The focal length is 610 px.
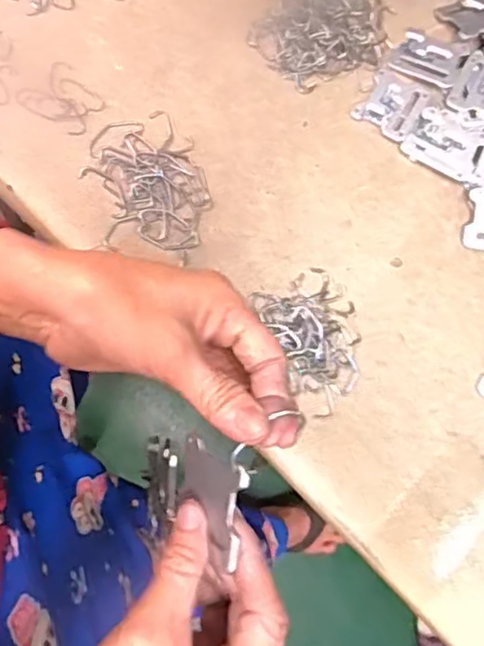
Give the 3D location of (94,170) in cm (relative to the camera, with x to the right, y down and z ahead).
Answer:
(-10.8, -11.2, 42.4)

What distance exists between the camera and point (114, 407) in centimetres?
123.0

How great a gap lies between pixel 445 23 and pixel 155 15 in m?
0.237

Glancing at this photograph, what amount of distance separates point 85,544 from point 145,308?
1.081 feet

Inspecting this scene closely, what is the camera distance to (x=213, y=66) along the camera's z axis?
0.454 metres

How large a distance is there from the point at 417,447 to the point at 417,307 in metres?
0.091

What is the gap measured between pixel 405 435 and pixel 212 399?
21.5 cm

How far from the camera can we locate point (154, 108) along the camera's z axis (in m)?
0.441

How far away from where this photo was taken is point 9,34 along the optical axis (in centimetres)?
42.2

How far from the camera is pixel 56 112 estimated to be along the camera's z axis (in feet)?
1.385

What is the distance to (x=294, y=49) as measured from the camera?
0.463 meters

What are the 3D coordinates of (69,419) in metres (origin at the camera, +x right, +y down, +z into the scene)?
(-0.152, 0.078, 0.540)

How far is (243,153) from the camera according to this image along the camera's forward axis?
0.451m

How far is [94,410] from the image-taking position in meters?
1.241

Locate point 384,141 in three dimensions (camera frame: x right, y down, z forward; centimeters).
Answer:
(10.6, -14.3, 47.5)

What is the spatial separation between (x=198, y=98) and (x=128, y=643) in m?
0.347

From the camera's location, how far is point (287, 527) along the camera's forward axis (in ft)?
3.643
